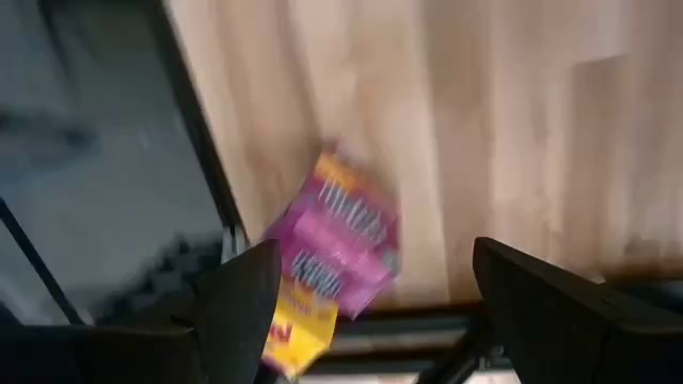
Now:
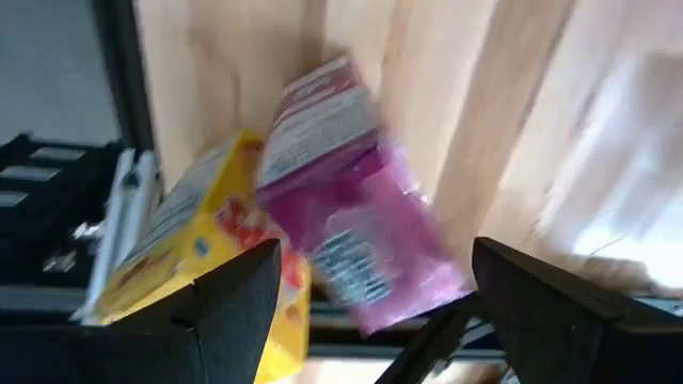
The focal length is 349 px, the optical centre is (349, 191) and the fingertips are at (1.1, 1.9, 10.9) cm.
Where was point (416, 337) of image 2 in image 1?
[448, 353]
